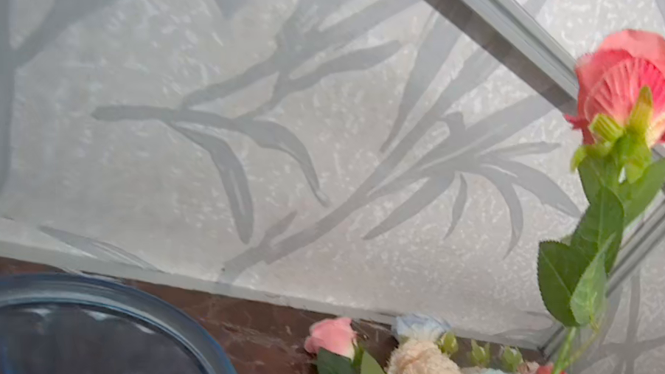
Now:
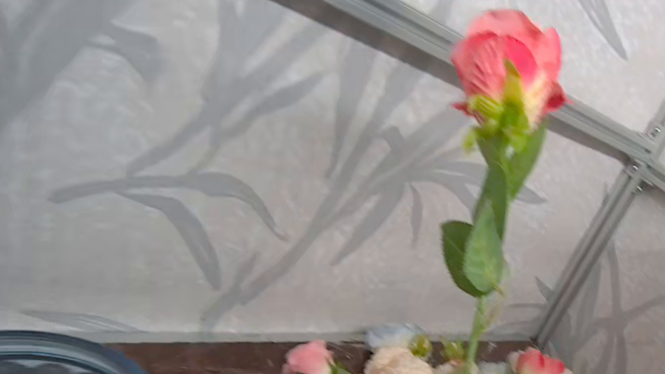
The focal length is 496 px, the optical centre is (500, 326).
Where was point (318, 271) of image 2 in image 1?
[350, 243]
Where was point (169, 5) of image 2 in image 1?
out of view
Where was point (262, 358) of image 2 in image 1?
[281, 323]
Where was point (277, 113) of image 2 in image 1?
[348, 74]
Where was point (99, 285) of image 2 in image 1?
[125, 214]
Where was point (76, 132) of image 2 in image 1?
[137, 50]
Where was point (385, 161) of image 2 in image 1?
[442, 145]
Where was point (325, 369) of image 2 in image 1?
[349, 350]
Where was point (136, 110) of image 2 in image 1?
[206, 40]
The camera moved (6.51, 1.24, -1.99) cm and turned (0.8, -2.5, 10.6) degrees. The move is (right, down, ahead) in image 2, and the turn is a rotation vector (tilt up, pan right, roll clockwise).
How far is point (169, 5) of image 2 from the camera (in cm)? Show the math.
Same point in image 1: out of view, so can't triangulate
Depth by eye ≈ 41.8 cm
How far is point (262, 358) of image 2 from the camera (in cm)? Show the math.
Same point in image 1: (281, 323)
Lens distortion: small
Corrected for the turn = (281, 323) rotated by (-0.8, 2.5, -10.6) degrees = (310, 368)
Parallax in x = 310 − 262 = 48 px
Pixels from centre = 310 − 500 = -190 px
Depth = (focal length × move right − pixels from centre × move ahead) ÷ parallax = (496 × 6.51 − (-190) × (-1.99)) ÷ 48 = (3228.96 − 378.1) ÷ 48 = 2850.86 ÷ 48 = 59.4 cm
